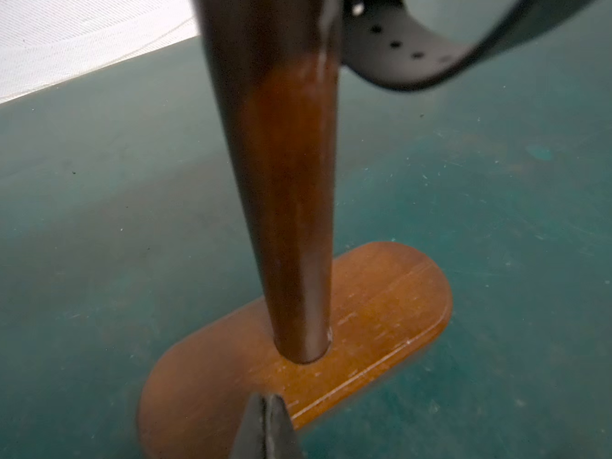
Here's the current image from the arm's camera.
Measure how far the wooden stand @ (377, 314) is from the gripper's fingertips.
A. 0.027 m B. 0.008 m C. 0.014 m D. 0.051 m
D. 0.051 m
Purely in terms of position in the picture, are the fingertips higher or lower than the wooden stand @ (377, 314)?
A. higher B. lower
B. lower
